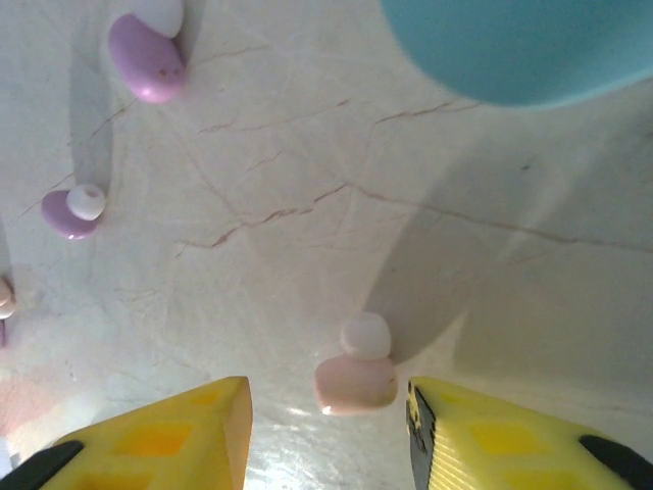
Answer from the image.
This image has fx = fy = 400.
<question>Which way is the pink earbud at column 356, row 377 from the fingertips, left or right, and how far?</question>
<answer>Right by 0.7 cm.</answer>
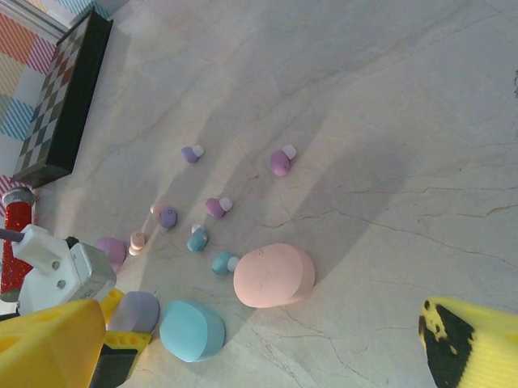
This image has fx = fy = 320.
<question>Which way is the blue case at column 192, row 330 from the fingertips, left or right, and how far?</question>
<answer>Left by 5.1 cm.</answer>
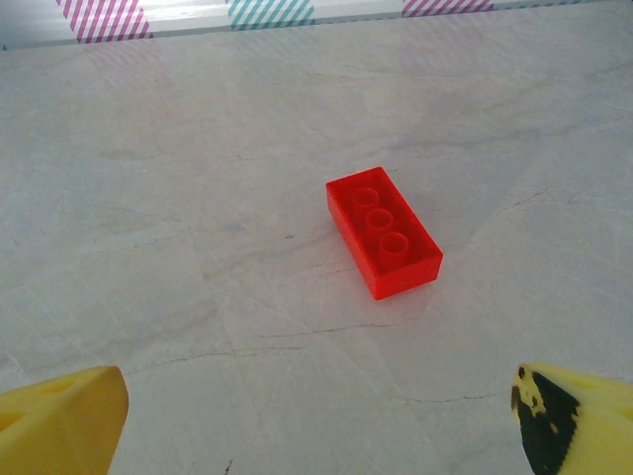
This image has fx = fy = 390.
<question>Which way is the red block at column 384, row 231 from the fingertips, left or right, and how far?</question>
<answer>Right by 3.1 cm.</answer>
